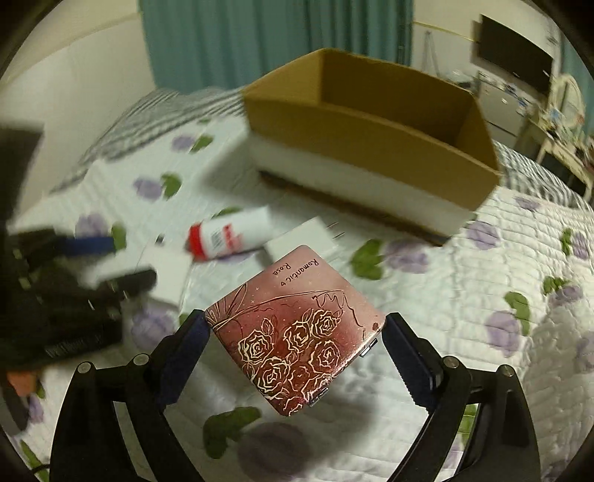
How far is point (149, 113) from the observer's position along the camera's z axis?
1.108 feet

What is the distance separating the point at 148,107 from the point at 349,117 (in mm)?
817

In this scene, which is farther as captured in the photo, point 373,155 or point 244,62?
point 244,62

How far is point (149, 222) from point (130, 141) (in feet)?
0.555

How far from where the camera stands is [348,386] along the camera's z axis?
13.4 cm

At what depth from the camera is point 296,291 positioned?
114 millimetres

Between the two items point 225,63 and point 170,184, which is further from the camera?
point 225,63

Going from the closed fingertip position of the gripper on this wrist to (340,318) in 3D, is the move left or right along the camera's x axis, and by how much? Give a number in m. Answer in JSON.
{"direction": "right", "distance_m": 0.020}

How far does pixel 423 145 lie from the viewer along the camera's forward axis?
0.409 ft

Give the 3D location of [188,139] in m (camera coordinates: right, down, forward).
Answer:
(-0.169, -0.173, 0.301)

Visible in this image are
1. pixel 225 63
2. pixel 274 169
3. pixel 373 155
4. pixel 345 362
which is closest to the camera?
pixel 345 362

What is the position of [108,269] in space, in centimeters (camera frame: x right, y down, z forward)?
(-18.2, 2.0, 16.5)

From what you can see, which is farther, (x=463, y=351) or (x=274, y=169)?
(x=274, y=169)

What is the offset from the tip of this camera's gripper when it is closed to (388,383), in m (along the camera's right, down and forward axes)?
(0.062, 0.056, 0.000)

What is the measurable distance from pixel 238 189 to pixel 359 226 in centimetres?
14.1

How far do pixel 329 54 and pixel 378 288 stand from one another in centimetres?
30.3

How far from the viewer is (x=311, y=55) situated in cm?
21.5

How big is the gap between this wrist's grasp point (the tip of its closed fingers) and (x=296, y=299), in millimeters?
21

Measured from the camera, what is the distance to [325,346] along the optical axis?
0.097 meters

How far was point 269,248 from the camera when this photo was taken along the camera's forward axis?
0.637 ft

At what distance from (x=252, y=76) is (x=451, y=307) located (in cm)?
159.1

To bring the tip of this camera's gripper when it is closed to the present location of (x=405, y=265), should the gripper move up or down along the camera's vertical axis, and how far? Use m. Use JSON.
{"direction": "up", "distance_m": 0.023}

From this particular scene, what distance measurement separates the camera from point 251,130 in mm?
183

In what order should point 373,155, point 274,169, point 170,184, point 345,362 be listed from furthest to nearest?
point 170,184
point 274,169
point 373,155
point 345,362

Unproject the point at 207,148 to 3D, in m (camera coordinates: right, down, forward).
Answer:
(-0.129, -0.146, 0.290)

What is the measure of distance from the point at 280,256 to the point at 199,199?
130mm

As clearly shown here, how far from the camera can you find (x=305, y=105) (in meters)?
0.141
